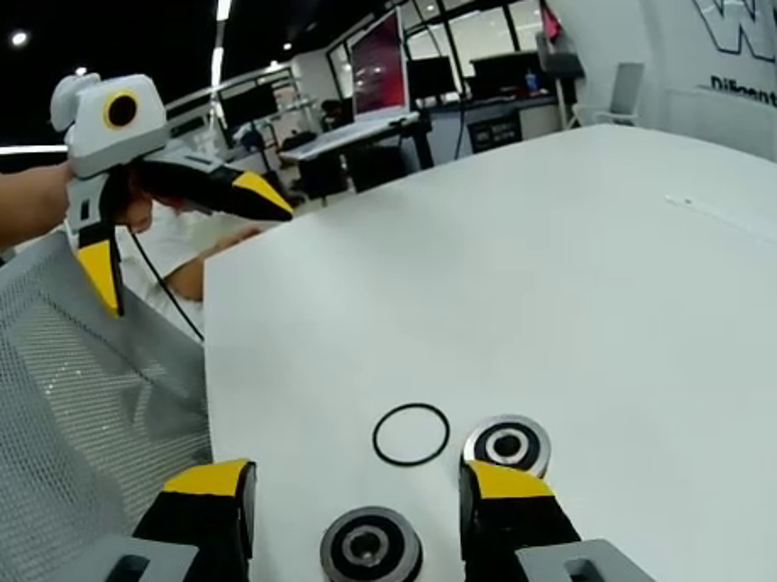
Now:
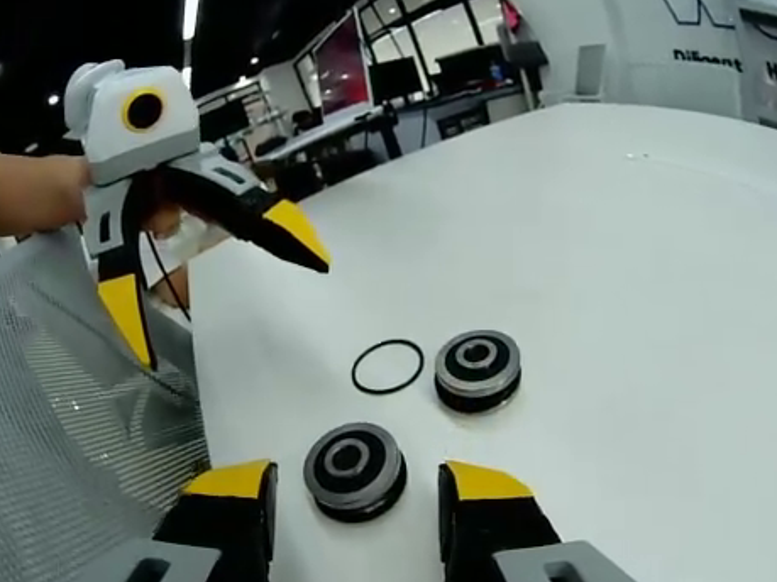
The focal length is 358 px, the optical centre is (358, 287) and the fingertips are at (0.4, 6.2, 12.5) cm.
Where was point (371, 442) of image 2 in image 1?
[390, 529]
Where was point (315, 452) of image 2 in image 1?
[333, 532]
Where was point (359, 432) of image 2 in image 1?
[377, 517]
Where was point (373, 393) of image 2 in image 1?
[393, 463]
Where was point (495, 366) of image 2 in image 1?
[523, 460]
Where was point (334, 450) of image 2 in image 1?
[352, 536]
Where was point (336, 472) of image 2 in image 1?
[354, 560]
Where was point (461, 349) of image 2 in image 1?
[491, 439]
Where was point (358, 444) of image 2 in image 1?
[376, 532]
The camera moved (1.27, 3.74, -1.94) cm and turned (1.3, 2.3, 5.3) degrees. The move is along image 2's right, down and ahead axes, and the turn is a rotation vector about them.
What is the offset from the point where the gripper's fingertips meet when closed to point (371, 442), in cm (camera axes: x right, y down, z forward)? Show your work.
Same point in image 1: (390, 529)
Lens distortion: too large to triangulate
Depth by eye ≈ 14.0 cm
Right of the camera ≈ 0.6 cm
Down from the camera ≈ 6.5 cm
From the fingertips = (right, down, depth) - fingertips = (0.6, 6.5, 14.0) - (0.4, 6.2, 12.5) = (0.2, 0.3, 1.5) cm
Between the fingers? maybe
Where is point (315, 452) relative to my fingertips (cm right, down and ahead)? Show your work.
Same point in image 1: (333, 532)
Lens distortion: too large to triangulate
Depth by eye ≈ 14.5 cm
Right of the camera ≈ -1.9 cm
Down from the camera ≈ 7.3 cm
From the fingertips = (right, down, depth) - fingertips = (-1.9, 7.3, 14.5) - (0.4, 6.2, 12.5) = (-2.3, 1.1, 2.0) cm
Between the fingers? no
